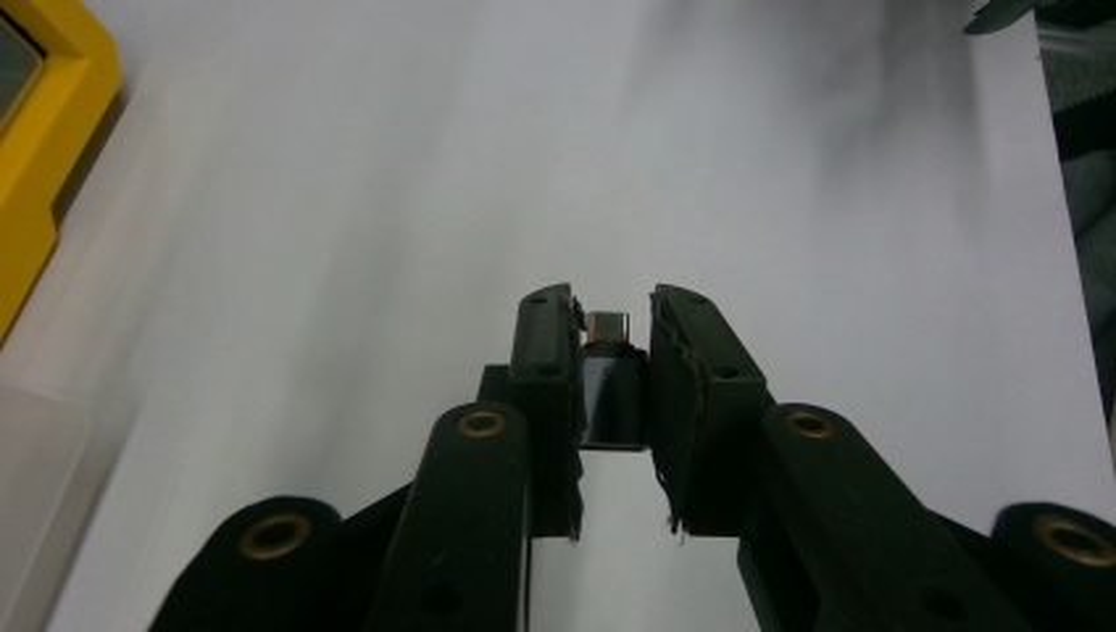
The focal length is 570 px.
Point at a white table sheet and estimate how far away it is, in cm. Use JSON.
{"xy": [393, 198], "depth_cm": 21.0}
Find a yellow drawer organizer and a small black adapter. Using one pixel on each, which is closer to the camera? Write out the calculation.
Yellow drawer organizer: pixel (40, 159), depth ≈ 19.3 cm
Small black adapter: pixel (611, 393), depth ≈ 9.1 cm
Depths: 9.1 < 19.3
Answer: small black adapter
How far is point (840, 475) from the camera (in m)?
0.06
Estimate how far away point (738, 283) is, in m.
0.20
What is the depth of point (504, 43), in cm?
23.7
